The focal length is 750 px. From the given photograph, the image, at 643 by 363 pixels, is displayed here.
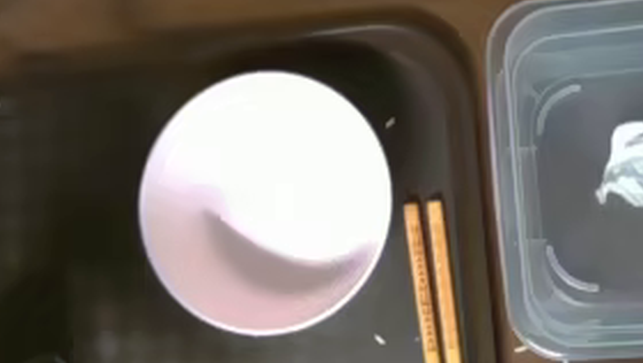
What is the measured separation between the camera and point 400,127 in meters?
0.383

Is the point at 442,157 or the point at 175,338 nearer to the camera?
the point at 442,157

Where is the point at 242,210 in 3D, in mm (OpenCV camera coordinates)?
(-39, 14, 396)

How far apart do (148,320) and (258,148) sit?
10.9 cm

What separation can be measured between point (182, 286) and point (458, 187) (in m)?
0.140

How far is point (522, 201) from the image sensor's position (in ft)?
1.174

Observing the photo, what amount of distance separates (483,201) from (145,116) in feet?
0.624

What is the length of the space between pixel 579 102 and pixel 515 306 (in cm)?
10.5

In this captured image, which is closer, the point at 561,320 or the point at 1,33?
the point at 561,320

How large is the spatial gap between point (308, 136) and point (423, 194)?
65 mm

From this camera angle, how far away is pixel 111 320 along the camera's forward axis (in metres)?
0.418

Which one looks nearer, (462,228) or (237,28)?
(462,228)

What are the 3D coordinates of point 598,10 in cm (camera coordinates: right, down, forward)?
(11.4, -7.1, 29.3)

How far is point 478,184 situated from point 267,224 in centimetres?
11.1

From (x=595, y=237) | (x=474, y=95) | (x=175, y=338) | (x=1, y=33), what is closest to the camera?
(x=595, y=237)

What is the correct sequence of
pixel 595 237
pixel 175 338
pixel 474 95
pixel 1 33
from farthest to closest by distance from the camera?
pixel 1 33 → pixel 175 338 → pixel 474 95 → pixel 595 237

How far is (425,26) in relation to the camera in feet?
1.265

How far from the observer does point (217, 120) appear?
371 millimetres

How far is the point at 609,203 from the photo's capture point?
0.347 metres

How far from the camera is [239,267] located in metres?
0.386

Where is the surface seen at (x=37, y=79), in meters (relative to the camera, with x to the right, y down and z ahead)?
(-0.157, -0.058, 0.445)

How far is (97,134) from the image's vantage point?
0.431 meters

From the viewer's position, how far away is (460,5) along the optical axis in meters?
0.382
